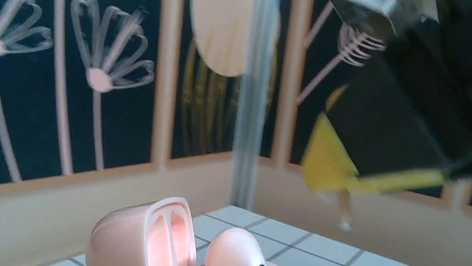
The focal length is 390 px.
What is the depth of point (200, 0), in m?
0.684
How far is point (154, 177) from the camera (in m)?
0.696
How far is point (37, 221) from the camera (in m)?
0.529
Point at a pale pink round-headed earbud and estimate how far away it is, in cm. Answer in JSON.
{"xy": [235, 253], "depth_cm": 8.2}
